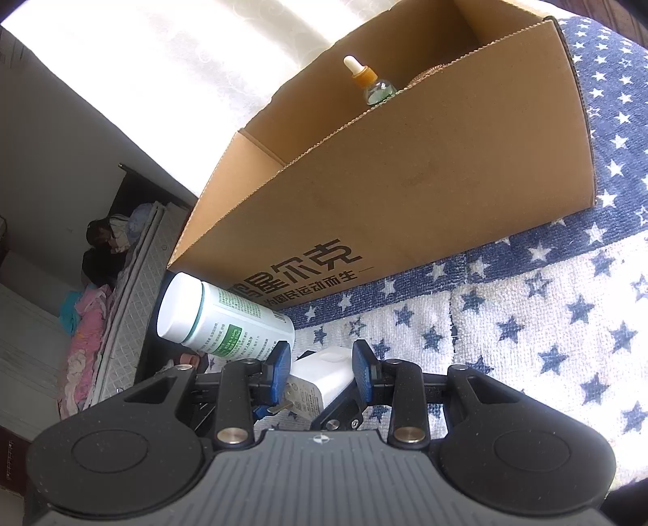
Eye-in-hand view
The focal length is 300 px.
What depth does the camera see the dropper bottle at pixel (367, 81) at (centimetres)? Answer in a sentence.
The dropper bottle at pixel (367, 81) appears at a camera distance of 23.3cm.
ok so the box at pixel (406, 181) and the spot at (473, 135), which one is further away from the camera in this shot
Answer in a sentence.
Of the box at pixel (406, 181) and the spot at (473, 135), the more remote from the camera is the box at pixel (406, 181).
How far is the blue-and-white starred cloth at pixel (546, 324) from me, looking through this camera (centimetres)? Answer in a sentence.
The camera sees the blue-and-white starred cloth at pixel (546, 324) at a depth of 11.6cm.
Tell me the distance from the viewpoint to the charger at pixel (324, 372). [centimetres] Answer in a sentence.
The camera is separated from the charger at pixel (324, 372) by 13.1cm.
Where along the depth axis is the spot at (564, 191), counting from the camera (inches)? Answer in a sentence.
From the lens, the spot at (564, 191) is about 4.5in away.
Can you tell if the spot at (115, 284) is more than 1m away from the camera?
Yes
